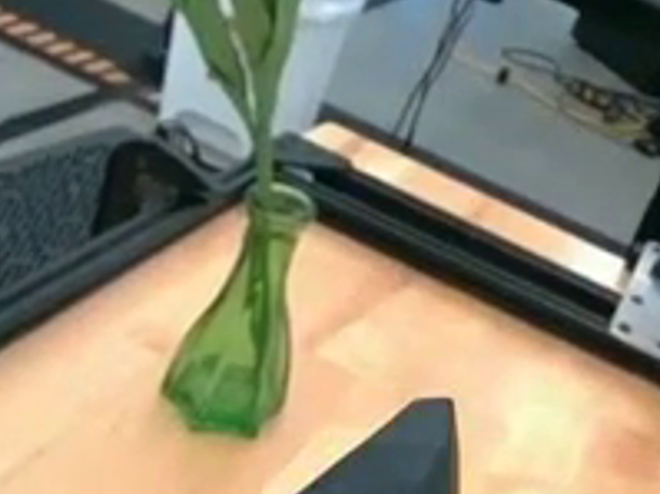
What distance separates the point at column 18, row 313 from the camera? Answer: The point at column 18, row 313 sits about 597 millimetres away.
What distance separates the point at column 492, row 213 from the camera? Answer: The point at column 492, row 213 sits about 911 millimetres away.
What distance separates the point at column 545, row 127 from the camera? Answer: The point at column 545, row 127 sits about 3720 millimetres away.
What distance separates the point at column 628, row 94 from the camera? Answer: The point at column 628, row 94 sits about 4266 millimetres away.
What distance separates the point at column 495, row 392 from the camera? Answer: The point at column 495, row 392 sits about 677 millimetres away.
